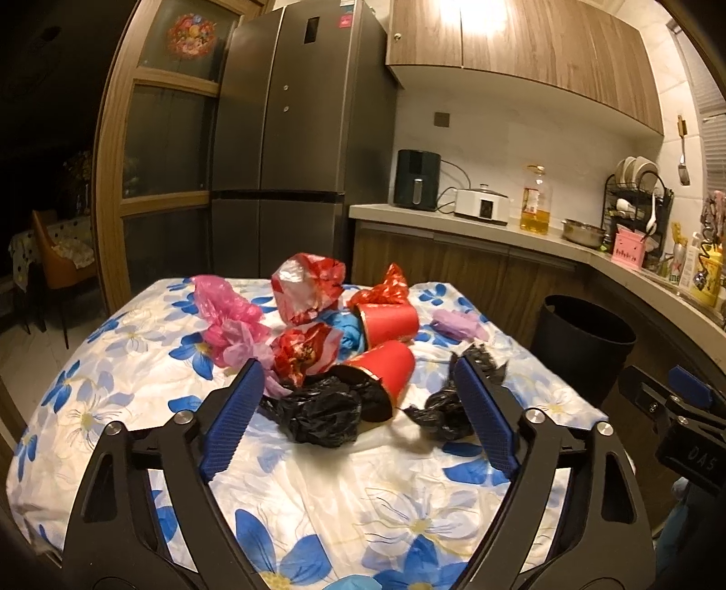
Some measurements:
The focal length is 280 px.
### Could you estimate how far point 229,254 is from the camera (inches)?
Approximately 48.3 in

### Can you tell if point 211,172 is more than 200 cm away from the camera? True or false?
False

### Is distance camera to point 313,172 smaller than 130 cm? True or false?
True

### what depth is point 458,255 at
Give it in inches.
Approximately 39.1 in

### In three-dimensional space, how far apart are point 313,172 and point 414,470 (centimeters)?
Approximately 97.9 cm

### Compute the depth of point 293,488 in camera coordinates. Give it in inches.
Approximately 6.9 in

